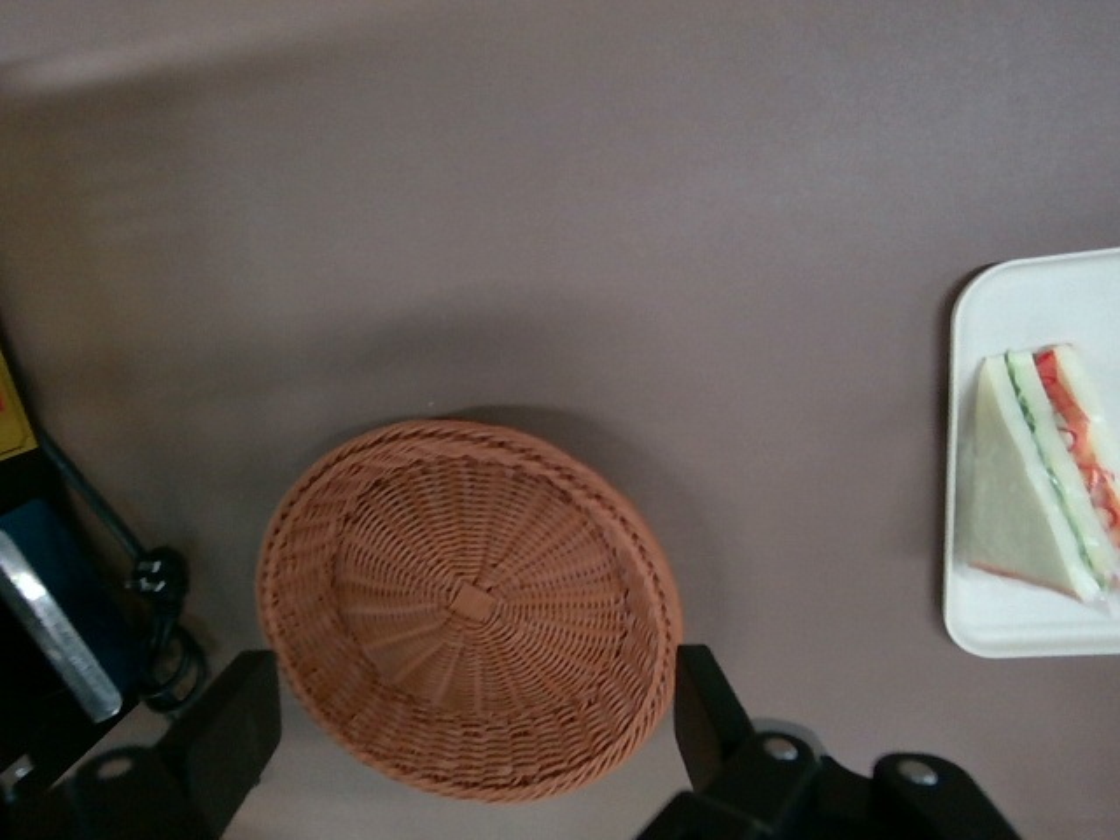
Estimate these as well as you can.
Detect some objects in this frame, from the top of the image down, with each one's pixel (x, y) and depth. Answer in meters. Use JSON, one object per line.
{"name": "white rectangular tray", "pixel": [1068, 298], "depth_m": 0.394}
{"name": "sandwich", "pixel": [1043, 503], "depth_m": 0.362}
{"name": "brown wicker basket", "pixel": [468, 609], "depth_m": 0.493}

